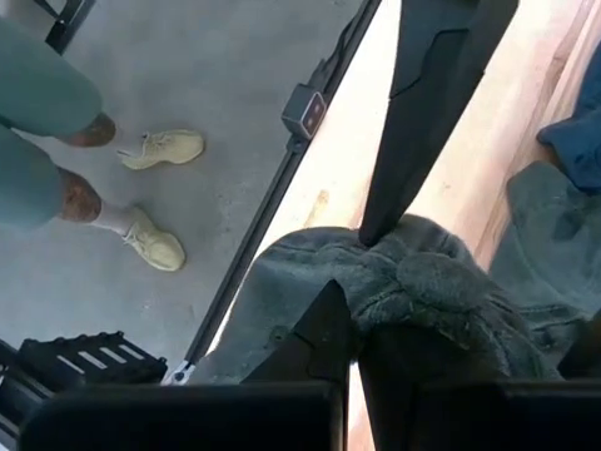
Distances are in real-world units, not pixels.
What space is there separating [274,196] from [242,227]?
2.908 ft

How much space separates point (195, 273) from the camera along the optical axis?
137.1 centimetres

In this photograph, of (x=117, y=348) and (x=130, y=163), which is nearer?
(x=117, y=348)

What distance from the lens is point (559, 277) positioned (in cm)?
35.3

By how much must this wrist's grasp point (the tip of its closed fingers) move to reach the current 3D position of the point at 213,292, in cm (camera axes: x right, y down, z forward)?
(-29.8, 20.0, 123.4)

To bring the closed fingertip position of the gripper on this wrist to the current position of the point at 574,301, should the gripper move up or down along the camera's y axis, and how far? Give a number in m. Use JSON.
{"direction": "down", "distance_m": 0.049}

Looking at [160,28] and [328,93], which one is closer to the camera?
[328,93]

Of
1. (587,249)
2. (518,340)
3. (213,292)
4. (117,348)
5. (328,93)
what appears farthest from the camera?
(213,292)

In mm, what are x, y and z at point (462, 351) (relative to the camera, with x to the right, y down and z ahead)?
(27, 21, 66)

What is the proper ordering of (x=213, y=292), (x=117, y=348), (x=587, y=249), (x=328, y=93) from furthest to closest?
(x=213, y=292) → (x=117, y=348) → (x=328, y=93) → (x=587, y=249)

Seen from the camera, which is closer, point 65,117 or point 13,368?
point 13,368

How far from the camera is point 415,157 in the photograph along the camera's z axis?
0.09m

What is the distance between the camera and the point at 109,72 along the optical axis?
1.63 metres

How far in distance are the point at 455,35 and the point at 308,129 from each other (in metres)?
0.39

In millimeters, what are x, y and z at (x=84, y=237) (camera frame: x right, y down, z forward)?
(-782, 43, 1500)

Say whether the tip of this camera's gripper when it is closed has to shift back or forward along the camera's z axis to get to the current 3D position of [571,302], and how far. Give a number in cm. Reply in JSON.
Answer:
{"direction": "forward", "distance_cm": 24.3}

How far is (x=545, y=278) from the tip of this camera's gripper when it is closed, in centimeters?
33.2

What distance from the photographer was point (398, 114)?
93 mm

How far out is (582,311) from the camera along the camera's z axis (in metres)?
0.35

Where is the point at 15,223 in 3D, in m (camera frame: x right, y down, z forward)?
(-0.602, -0.004, 0.878)

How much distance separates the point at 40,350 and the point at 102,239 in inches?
40.33

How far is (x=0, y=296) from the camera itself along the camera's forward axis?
154.4 centimetres

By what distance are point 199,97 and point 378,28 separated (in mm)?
1131

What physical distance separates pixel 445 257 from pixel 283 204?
0.40 meters

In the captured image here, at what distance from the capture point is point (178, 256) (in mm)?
1332

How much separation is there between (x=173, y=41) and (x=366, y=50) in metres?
1.32

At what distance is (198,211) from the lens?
141.3 centimetres
